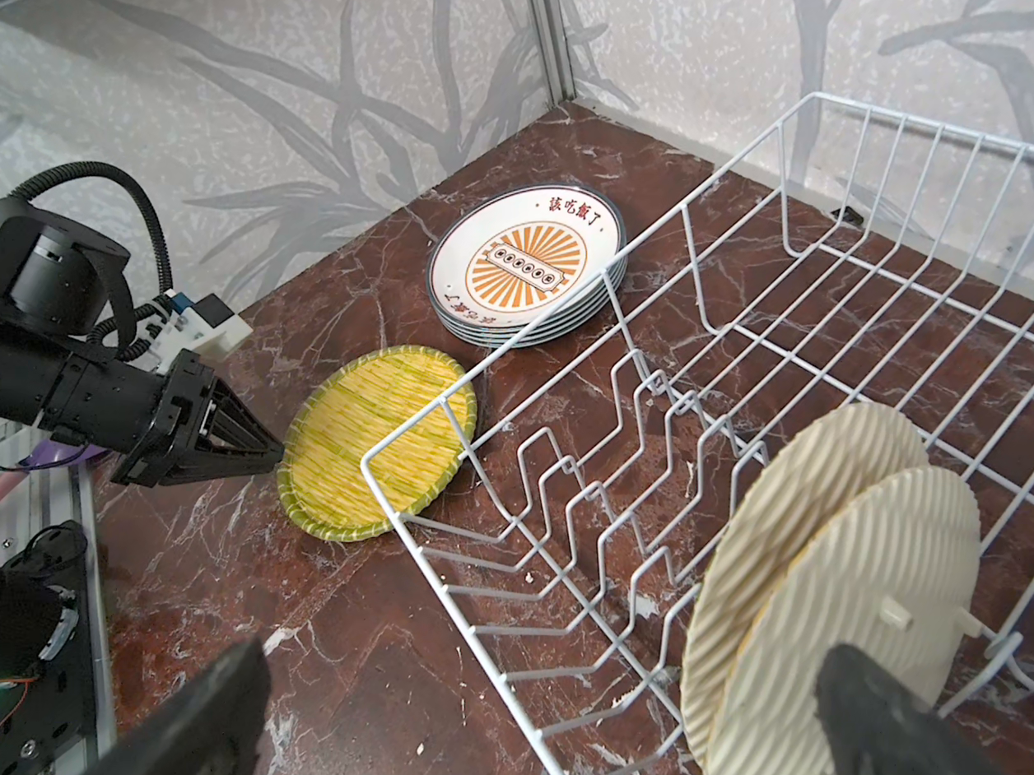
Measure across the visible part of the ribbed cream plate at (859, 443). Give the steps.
True span ~ 14.1 cm
Edges: (681, 691), (888, 408)
Span in pixels = sqrt((888 - 681)**2 + (691 - 408)**2) = 351 px
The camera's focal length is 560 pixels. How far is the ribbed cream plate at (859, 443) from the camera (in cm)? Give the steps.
Distance from the camera = focal length * true span / span in pixels = 560 * 14.1 / 351 = 22.5 cm
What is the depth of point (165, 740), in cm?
7.2
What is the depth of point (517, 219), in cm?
60.2
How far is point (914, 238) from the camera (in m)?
0.512
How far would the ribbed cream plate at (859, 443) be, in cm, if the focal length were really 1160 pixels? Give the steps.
Distance from the camera = focal length * true span / span in pixels = 1160 * 14.1 / 351 = 46.6 cm
